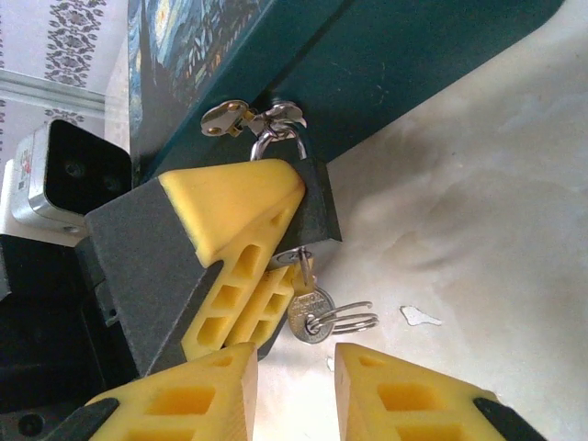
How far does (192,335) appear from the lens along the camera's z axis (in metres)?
0.095

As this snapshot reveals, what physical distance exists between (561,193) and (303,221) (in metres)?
0.071

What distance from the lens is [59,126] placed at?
0.150 metres

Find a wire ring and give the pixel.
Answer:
[348, 318]

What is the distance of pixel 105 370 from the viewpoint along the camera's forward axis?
0.105m

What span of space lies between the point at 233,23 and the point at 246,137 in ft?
0.146

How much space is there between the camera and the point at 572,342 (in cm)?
9.3

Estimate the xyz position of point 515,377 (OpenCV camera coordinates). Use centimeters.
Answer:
(6.4, 4.4, 10.3)

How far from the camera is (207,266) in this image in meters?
0.089

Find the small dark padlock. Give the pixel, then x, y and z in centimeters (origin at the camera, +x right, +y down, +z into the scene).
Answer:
[319, 205], at (0.8, -0.6, 11.0)

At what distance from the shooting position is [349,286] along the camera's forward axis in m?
0.159

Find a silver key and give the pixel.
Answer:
(310, 311)

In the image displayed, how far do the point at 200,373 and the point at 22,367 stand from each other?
0.183 feet

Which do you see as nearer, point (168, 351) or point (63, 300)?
point (168, 351)

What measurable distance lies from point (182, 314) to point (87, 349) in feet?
0.140

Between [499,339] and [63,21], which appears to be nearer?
[499,339]

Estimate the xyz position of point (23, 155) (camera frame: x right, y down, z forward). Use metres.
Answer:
(-0.113, -0.029, 0.149)

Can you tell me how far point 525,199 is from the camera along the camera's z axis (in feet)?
0.341

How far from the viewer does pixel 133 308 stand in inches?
3.78

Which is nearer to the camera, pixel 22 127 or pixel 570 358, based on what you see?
pixel 570 358
